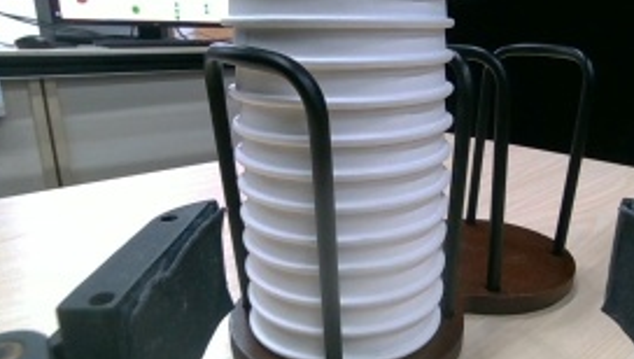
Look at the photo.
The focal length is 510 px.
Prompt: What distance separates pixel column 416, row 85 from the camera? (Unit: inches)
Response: Roughly 6.7 inches from the viewpoint.

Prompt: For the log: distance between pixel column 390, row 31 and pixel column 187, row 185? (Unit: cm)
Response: They're about 36.3 centimeters apart.

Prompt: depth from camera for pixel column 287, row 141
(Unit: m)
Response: Depth: 0.172 meters.

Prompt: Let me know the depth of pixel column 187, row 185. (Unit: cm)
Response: Estimated at 49.0 centimeters.

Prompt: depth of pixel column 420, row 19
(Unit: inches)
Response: I'd say 6.5 inches.

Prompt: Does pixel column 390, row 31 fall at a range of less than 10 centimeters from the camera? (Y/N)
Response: N

